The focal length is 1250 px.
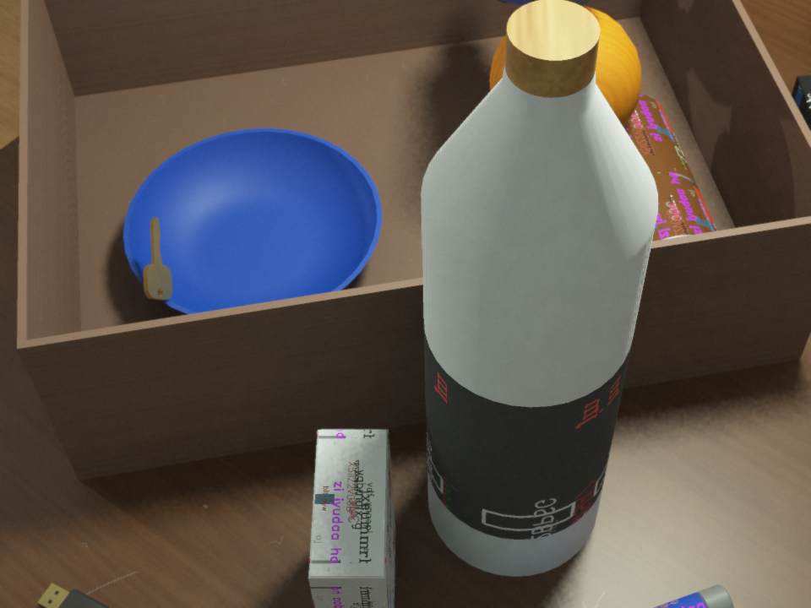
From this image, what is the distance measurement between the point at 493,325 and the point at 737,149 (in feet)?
1.073

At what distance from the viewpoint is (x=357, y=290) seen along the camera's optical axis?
1.916 feet

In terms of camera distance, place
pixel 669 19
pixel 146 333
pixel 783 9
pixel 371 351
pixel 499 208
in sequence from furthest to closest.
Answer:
pixel 783 9
pixel 669 19
pixel 371 351
pixel 146 333
pixel 499 208

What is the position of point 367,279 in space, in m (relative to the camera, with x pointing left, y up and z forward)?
(0.022, 0.014, 0.738)

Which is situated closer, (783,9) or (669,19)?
(669,19)

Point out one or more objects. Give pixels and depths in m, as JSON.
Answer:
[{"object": "box", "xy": [352, 521], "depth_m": 0.534}, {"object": "bowl", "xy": [255, 219], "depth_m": 0.763}]

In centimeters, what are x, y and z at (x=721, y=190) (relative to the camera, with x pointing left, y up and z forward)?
(-19.4, 7.0, 76.9)

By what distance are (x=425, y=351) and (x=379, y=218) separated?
204 millimetres

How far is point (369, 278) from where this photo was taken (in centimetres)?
73.8

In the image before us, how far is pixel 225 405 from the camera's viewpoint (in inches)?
24.95

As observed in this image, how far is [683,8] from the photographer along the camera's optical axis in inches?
30.83

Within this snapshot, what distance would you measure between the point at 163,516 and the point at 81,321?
0.140 metres

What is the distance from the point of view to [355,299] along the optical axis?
585mm

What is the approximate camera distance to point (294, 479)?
66.1 centimetres

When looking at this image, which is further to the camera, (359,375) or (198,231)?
(198,231)

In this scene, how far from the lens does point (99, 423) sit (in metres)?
0.626

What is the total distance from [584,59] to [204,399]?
0.996 feet

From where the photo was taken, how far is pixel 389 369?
635 millimetres
